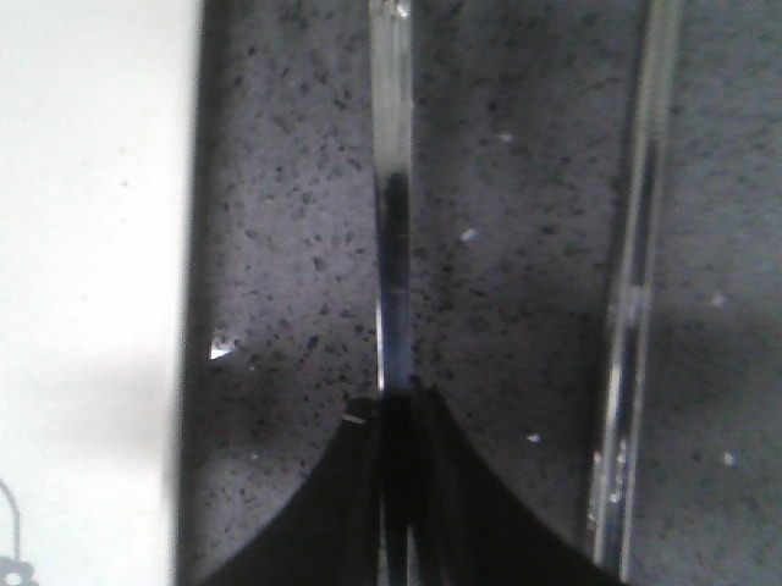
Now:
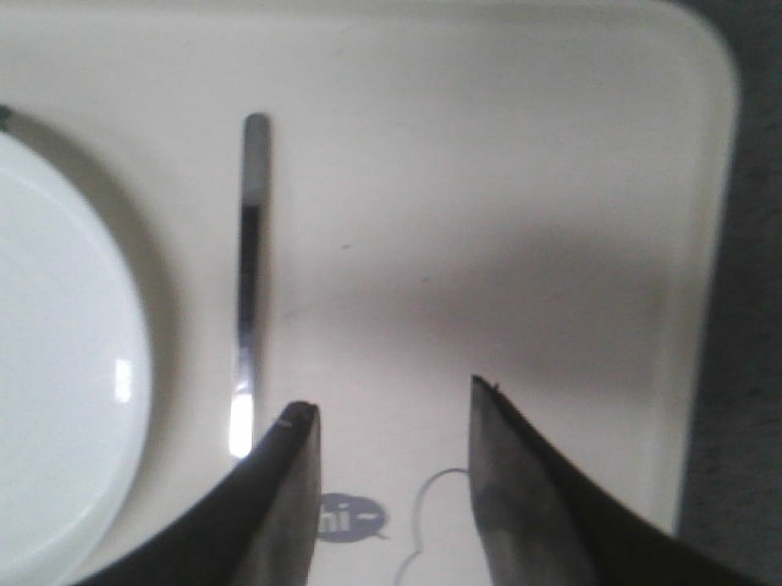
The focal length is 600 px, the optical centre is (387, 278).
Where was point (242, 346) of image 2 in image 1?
out of view
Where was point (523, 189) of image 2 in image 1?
out of view
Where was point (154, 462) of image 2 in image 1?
out of view
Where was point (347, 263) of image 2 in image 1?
out of view
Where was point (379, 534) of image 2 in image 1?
out of view
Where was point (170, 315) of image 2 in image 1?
out of view
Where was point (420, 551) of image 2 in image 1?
out of view
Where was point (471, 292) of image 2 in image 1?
out of view
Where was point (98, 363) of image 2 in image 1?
out of view
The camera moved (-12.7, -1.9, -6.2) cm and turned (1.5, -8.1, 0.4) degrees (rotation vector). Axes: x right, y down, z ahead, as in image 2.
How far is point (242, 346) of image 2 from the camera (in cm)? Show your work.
Same point in image 1: out of view, so can't triangulate
Depth by eye ~ 21.2 cm
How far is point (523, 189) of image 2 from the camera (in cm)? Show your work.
Same point in image 1: out of view, so can't triangulate
Depth by eye ~ 20.6 cm
